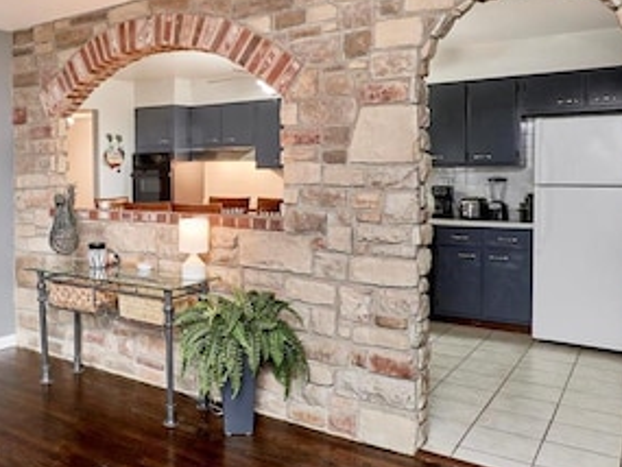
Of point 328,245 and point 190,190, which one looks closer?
point 328,245

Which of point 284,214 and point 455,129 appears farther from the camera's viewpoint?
point 455,129

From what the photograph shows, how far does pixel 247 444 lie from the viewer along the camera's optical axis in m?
3.11

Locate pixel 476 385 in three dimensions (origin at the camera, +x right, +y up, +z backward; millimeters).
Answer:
(963, -923, -4291)

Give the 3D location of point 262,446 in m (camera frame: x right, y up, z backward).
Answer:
(-0.27, -1.03, -3.11)

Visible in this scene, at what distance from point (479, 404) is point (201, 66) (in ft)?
13.1

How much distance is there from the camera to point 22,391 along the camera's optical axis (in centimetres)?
349

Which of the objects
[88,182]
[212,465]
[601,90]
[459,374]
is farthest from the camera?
[88,182]

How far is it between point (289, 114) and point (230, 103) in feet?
11.9

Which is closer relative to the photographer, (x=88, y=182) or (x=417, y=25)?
(x=417, y=25)

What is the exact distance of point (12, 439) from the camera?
288 cm

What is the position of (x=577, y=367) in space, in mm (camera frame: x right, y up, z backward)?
(1720, -879, -4839)

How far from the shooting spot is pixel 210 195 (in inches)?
290

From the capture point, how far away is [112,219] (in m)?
3.94

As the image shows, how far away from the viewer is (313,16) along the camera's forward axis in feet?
10.2

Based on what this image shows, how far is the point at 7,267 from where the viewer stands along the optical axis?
4259 millimetres

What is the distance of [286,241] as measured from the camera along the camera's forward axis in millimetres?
3310

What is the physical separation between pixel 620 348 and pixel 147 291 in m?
3.52

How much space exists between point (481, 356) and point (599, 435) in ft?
4.48

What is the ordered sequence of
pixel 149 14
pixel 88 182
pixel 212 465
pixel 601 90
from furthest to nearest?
pixel 88 182 > pixel 601 90 > pixel 149 14 > pixel 212 465

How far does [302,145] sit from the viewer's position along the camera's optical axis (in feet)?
10.6

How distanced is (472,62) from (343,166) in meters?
3.14

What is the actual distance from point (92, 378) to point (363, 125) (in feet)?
7.72
